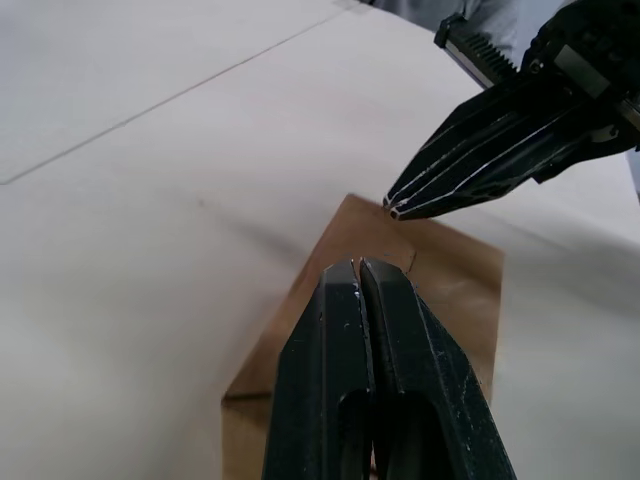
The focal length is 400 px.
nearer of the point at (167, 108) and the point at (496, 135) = the point at (496, 135)
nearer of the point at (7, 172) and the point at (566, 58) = the point at (566, 58)
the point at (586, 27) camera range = 13cm
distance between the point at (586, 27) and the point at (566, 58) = 1cm
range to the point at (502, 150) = 12cm
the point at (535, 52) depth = 14cm
